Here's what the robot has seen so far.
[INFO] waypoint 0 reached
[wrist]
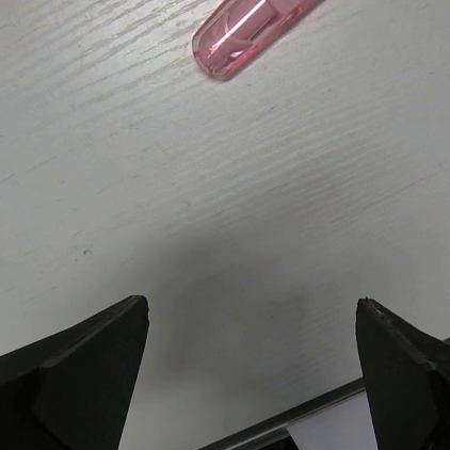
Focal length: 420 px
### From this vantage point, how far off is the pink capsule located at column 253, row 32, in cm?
17.2

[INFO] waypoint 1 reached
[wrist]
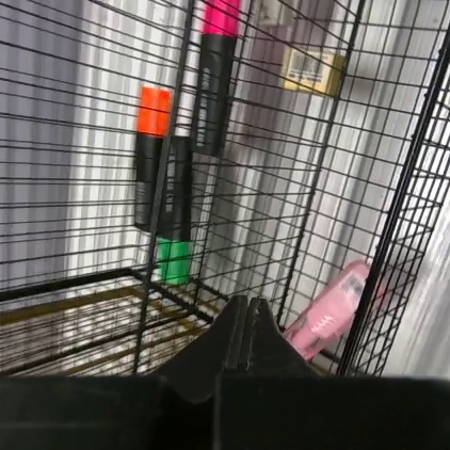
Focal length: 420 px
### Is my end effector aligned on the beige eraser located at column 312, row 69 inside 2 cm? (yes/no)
no

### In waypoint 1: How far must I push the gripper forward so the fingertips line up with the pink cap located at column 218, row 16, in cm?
19.0

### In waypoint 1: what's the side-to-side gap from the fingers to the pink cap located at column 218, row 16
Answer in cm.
left 2.4

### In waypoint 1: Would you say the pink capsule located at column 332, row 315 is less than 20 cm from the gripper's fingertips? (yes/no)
yes

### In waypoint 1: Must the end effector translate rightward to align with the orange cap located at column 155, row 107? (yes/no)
no

